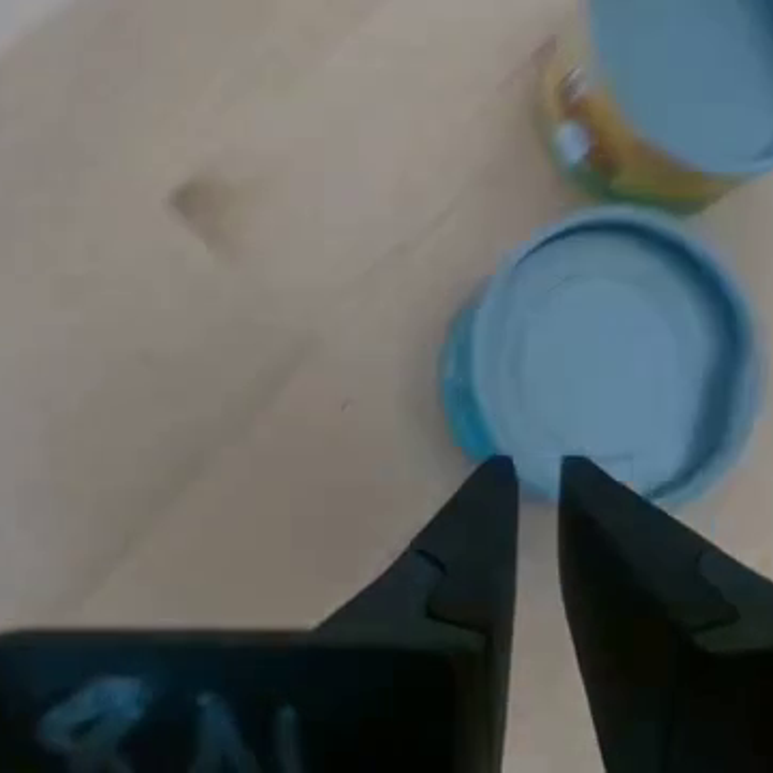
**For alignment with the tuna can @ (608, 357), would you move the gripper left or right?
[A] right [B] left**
A

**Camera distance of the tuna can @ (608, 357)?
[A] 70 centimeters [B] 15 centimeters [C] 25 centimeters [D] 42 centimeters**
B

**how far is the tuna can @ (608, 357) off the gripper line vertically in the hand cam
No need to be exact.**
up by 1 centimeter

